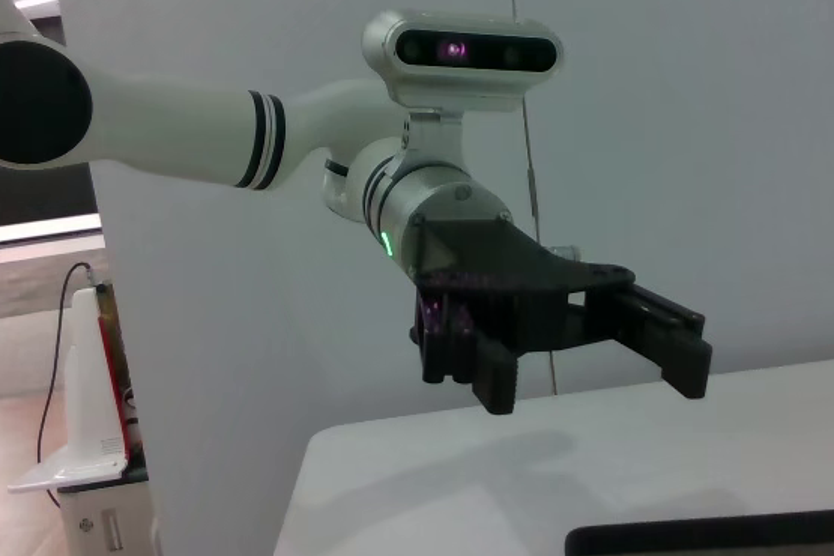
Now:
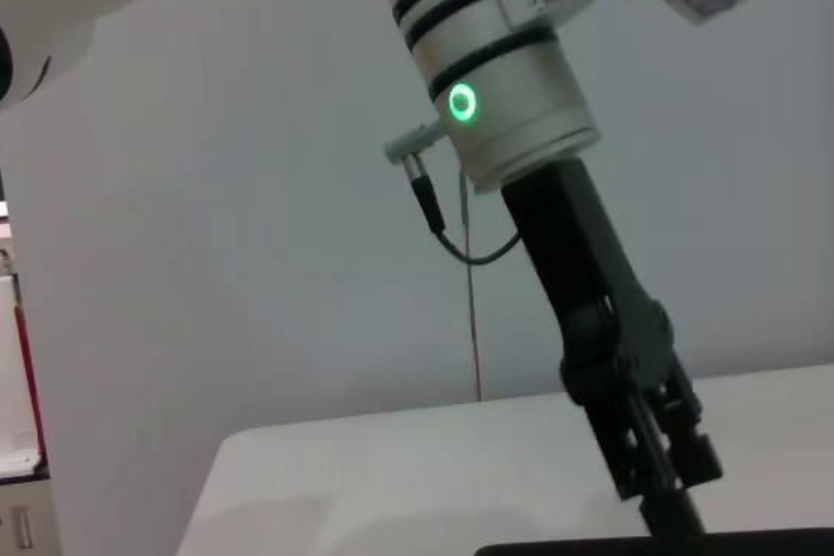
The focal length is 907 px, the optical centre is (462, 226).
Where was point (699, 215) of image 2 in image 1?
[770, 204]
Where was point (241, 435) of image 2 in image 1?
[328, 431]
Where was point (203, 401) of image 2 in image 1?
[290, 401]
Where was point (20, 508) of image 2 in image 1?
[109, 511]
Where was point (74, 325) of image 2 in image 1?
[167, 331]
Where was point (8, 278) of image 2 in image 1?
[91, 290]
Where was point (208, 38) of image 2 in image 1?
[283, 52]
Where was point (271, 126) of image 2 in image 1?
hidden
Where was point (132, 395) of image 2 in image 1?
[224, 397]
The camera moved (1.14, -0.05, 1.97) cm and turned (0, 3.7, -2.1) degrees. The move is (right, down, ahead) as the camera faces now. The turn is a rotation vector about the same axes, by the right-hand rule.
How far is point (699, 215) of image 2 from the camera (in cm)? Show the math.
Match in image 1: (770, 204)
Lens distortion: small
Without the rotation = (770, 204) rotated by (0, -3.7, 2.1) degrees = (707, 214)
Parallax in x = 707 - 699 = 8 px, too small to triangulate
Depth ≈ 84.3 cm
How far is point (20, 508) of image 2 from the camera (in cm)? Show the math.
Match in image 1: (109, 511)
Lens distortion: small
Without the rotation = (109, 511) rotated by (0, -3.7, 2.1) degrees = (29, 504)
Parallax in x = 29 - 20 = 9 px, too small to triangulate
Depth ≈ 204.0 cm
